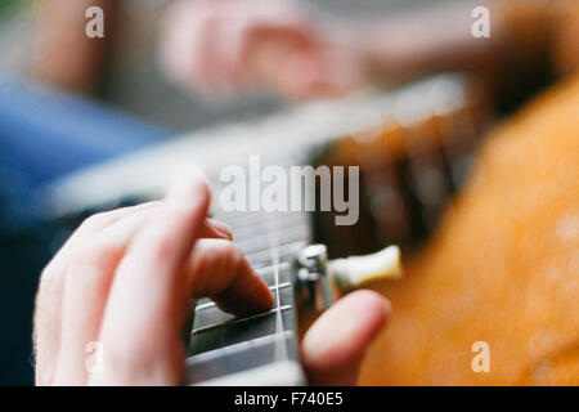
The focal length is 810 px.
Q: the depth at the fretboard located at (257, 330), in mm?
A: It's 230 mm away.
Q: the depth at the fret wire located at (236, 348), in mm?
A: It's 224 mm away.
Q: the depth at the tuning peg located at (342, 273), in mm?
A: It's 273 mm away.
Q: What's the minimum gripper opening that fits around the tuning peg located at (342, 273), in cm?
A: 1.7 cm or so.
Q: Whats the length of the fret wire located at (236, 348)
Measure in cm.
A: Looks like 3.0 cm.
